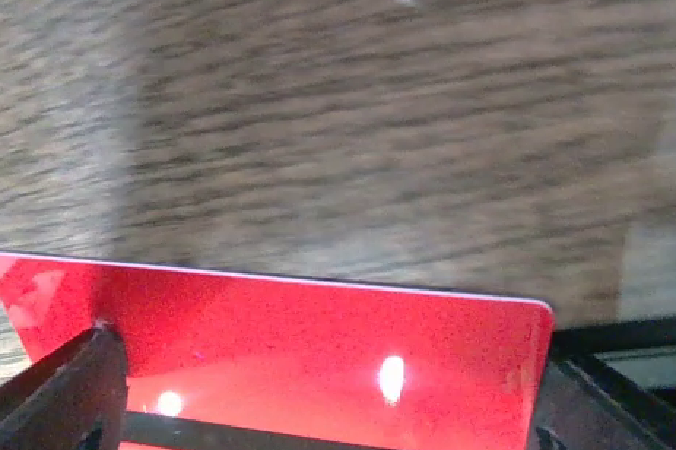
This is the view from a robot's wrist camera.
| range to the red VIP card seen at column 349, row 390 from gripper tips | 7 millimetres |
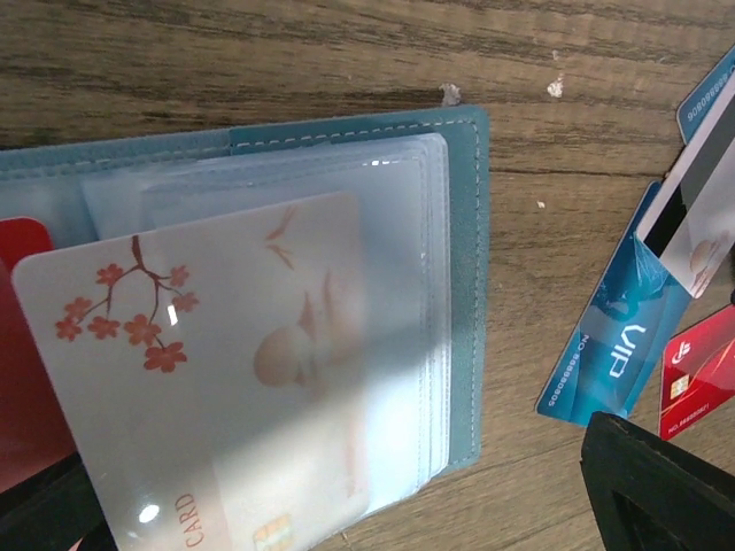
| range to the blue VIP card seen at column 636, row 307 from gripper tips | 115 millimetres |
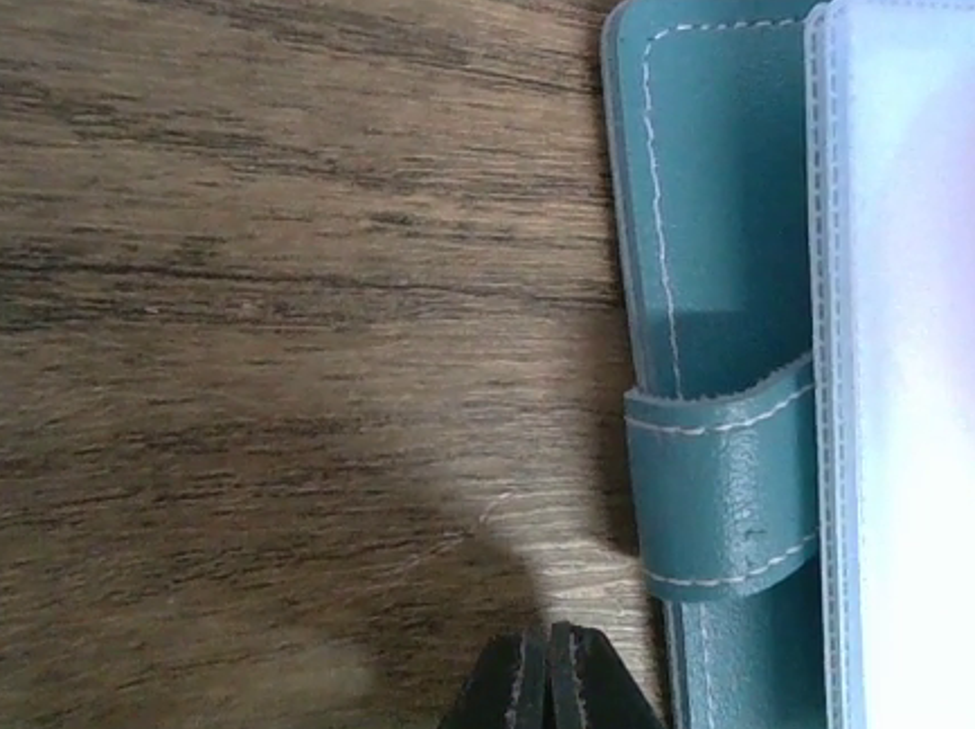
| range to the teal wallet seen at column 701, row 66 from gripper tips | 67 millimetres |
